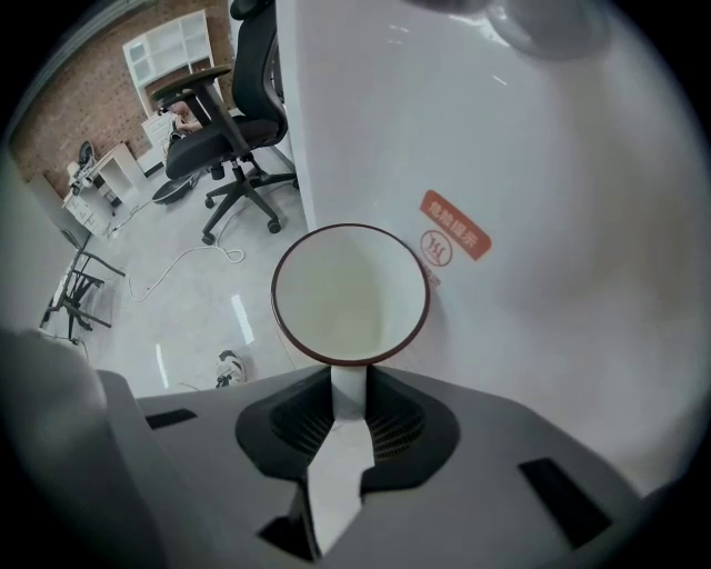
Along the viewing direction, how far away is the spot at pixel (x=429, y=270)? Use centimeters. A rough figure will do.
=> 9 cm
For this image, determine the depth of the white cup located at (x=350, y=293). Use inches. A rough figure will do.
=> 4 in
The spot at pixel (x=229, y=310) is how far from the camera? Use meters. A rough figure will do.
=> 0.61 m
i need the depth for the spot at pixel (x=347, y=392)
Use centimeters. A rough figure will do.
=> 9 cm
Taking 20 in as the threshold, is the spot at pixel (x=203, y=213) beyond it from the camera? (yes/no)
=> Yes
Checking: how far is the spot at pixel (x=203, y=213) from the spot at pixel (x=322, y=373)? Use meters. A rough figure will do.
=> 1.35 m
